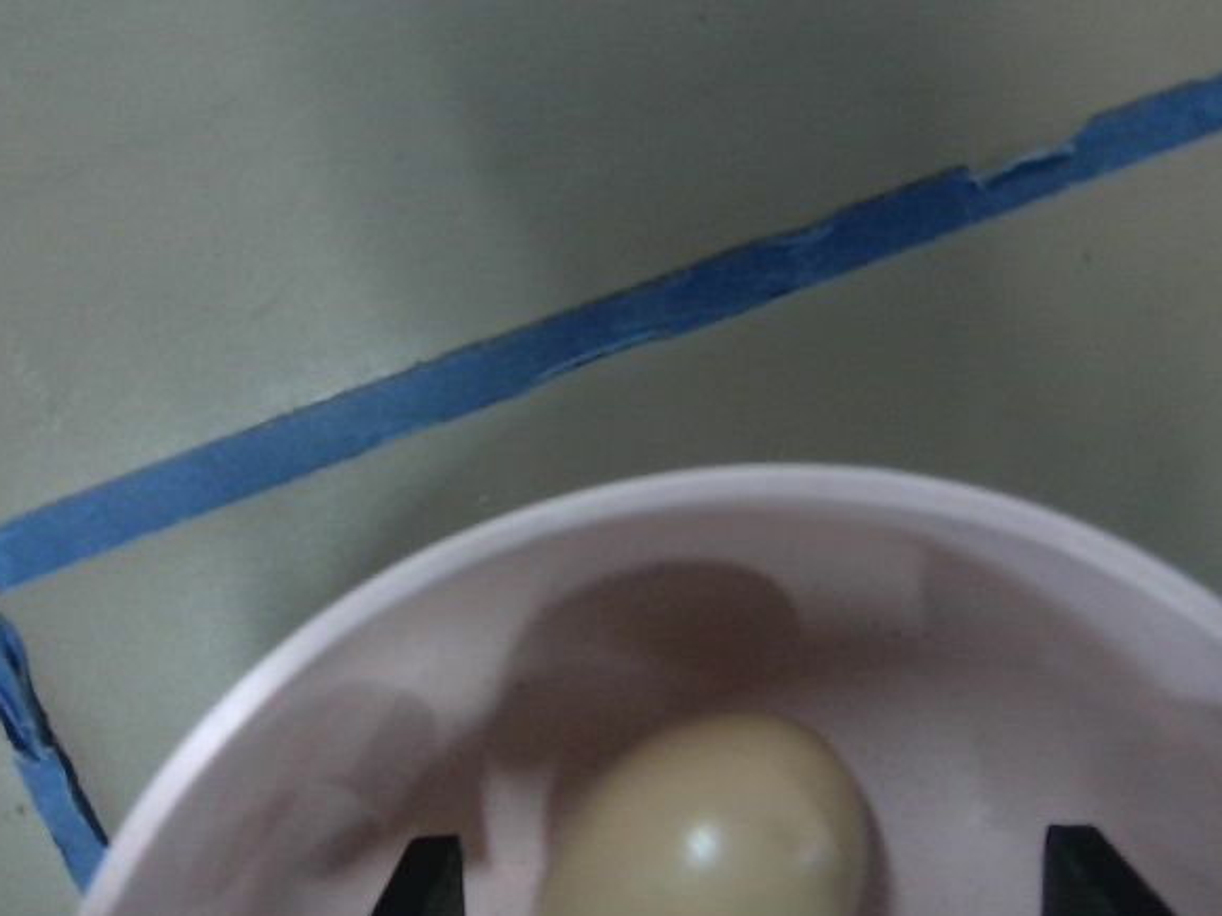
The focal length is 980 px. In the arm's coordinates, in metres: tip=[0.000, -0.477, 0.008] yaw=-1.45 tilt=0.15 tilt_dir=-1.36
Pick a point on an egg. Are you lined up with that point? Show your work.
Egg: pixel (703, 876)
Spot straight below the gripper: (746, 861)
Gap right in the image: about -0.009 m
Gap up in the image: about 0.006 m
Image right, in the arm's axes = (cos(yaw), sin(yaw)) = (cos(-1.45), sin(-1.45)) = (0.121, -0.993)
Image up, in the arm's axes = (-sin(yaw), cos(yaw)) = (0.993, 0.121)
Move = gap right * image right + gap up * image up = -0.009 * (0.121, -0.993) + 0.006 * (0.993, 0.121) = (0.005, 0.010) m
Goal = tip + move = (0.000, -0.477) + (0.005, 0.010) = (0.005, -0.467) m
Distance to move = sqrt(0.005^2 + 0.010^2) = 0.011 m
Lined up (within 0.02 m)? 0.011 < 0.02, so yes
